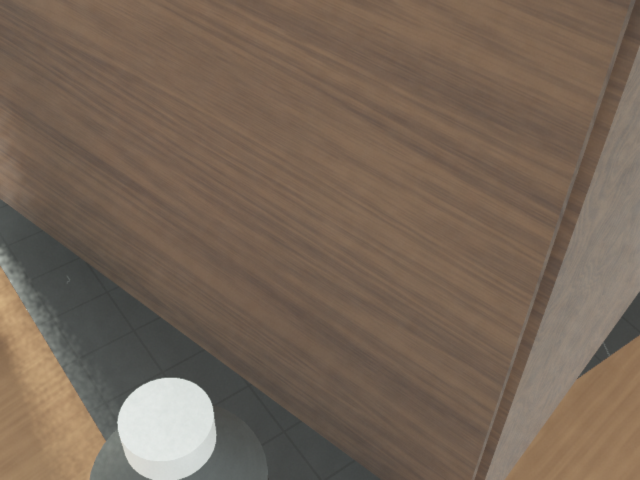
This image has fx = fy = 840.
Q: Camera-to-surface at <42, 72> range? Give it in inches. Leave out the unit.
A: 15.0
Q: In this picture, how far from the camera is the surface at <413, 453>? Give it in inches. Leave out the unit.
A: 14.2
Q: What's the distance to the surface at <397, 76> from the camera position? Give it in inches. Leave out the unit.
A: 9.4
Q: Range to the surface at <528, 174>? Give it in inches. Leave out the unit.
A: 8.9
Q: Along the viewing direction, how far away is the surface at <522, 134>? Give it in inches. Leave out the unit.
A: 8.7
